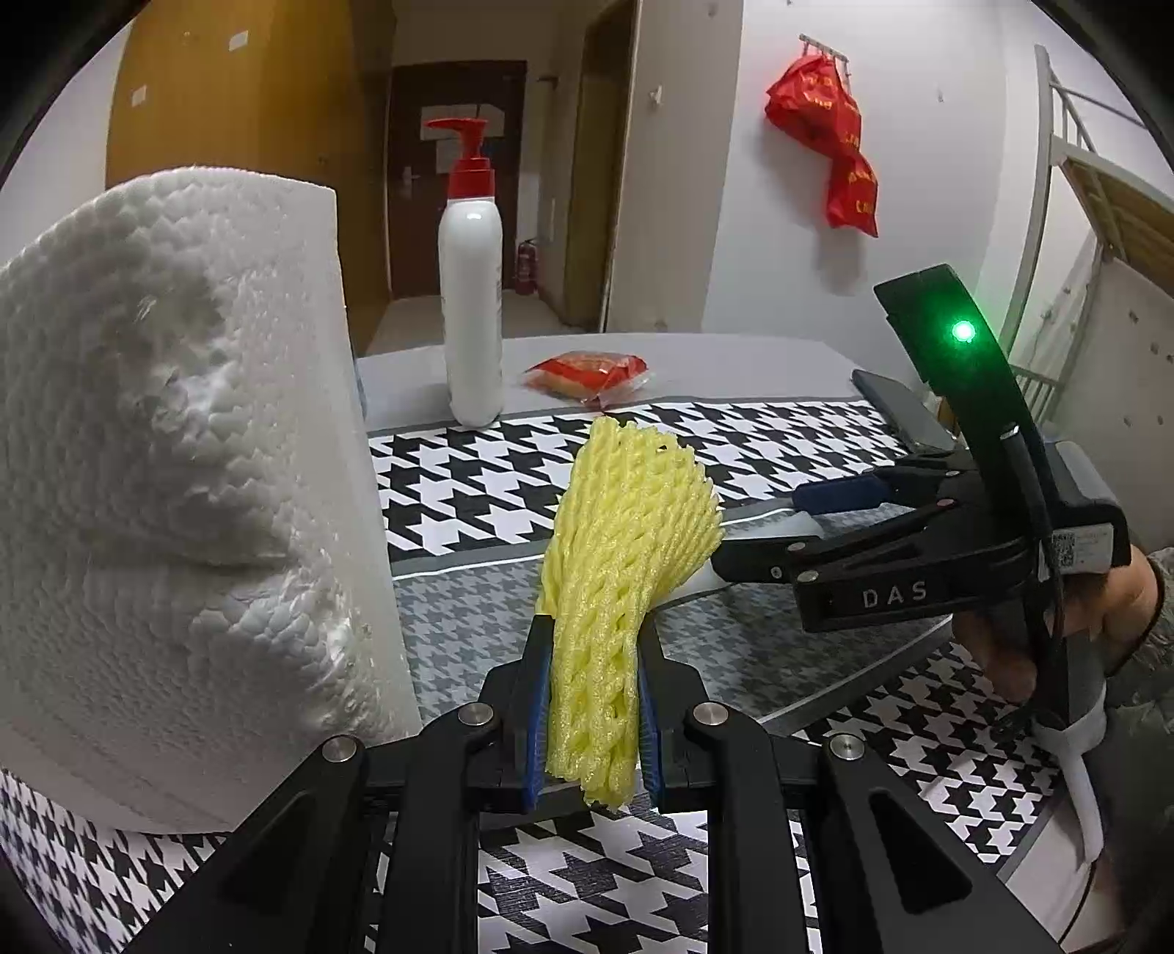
- max dimension of the red snack packet at pixel <601, 379>: 9.3 centimeters
